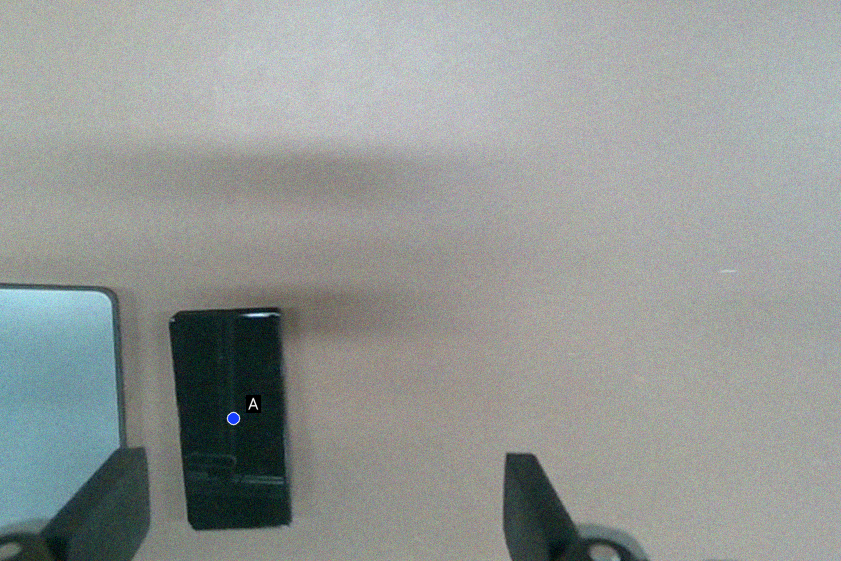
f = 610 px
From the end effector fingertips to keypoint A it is 265 mm.
